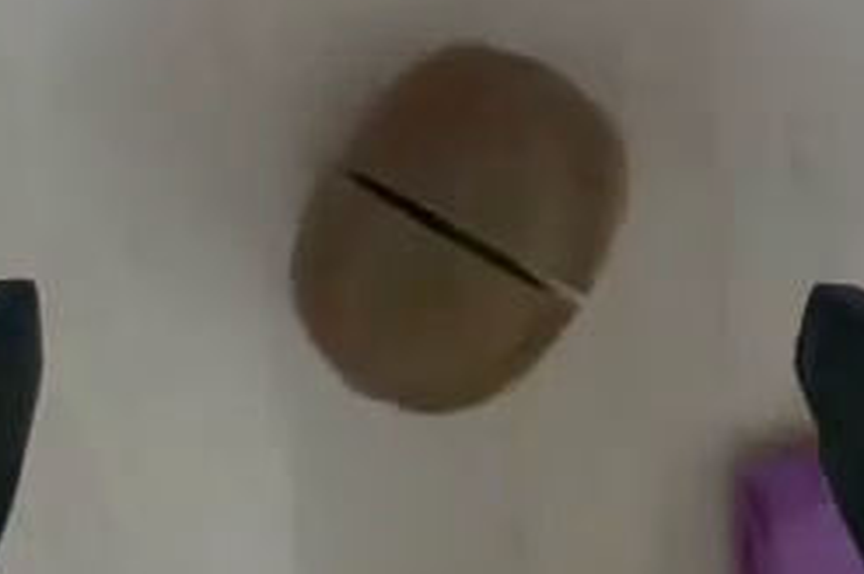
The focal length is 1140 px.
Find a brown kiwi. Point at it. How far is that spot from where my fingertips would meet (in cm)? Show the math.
Where the fingertips would meet: pixel (429, 336), depth: about 11.0 cm
Brown kiwi: pixel (466, 208), depth: about 18.0 cm
Ahead = object depth - fingertip depth = 18.0 - 11.0 = 7.0 cm
Right of the fingertips: about 1.2 cm
Down from the fingertips: about -0.8 cm
Total distance = sqrt(ahead^2 + right^2 + down^2) = sqrt(7.0^2 + 1.2^2 + (-0.8)^2) = 7.1 cm
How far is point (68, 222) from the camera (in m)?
0.22
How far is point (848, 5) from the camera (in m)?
0.22
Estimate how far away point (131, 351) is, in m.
0.23
